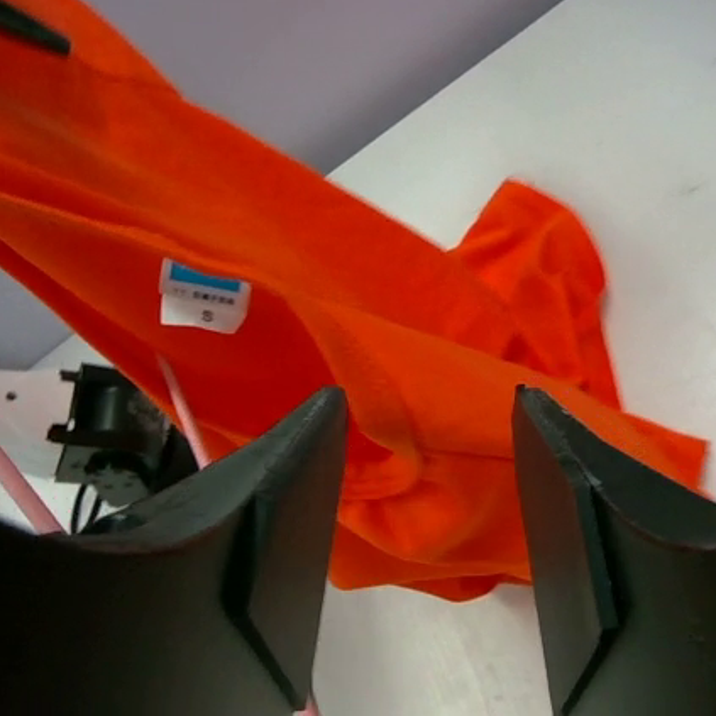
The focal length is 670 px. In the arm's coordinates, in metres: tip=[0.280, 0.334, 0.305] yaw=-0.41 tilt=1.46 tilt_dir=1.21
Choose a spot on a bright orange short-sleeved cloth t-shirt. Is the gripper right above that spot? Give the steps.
Bright orange short-sleeved cloth t-shirt: at (73, 166)
Spot straight below the gripper: (660, 614)
Gap right in the picture ≈ -0.102 m
Gap up in the picture ≈ 0.083 m
Picture right, in the arm's axes = (cos(yaw), sin(yaw)) = (cos(-0.41), sin(-0.41)) = (0.917, -0.399)
Picture up, in the arm's axes = (-sin(yaw), cos(yaw)) = (0.399, 0.917)
Move = gap right × picture right + gap up × picture up = -0.102 × (0.917, -0.399) + 0.083 × (0.399, 0.917) = (-0.060, 0.117) m
New position = tip + move = (0.280, 0.334) + (-0.060, 0.117) = (0.220, 0.451) m
Distance to move = √((-0.060)² + 0.117²) = 0.131 m
Lined up (within 0.02 m)? 0.131 ≥ 0.02, so no
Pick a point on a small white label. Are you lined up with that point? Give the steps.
Small white label: at (198, 300)
Spot straight below the gripper: (660, 614)
Gap right in the picture ≈ -0.076 m
Gap up in the picture ≈ 0.050 m
Picture right, in the arm's axes = (cos(yaw), sin(yaw)) = (cos(-0.41), sin(-0.41)) = (0.917, -0.399)
Picture up, in the arm's axes = (-sin(yaw), cos(yaw)) = (0.399, 0.917)
Move = gap right × picture right + gap up × picture up = -0.076 × (0.917, -0.399) + 0.050 × (0.399, 0.917) = (-0.050, 0.076) m
New position = tip + move = (0.280, 0.334) + (-0.050, 0.076) = (0.230, 0.410) m
Distance to move = √((-0.050)² + 0.076²) = 0.091 m
Lined up (within 0.02 m)? 0.091 ≥ 0.02, so no
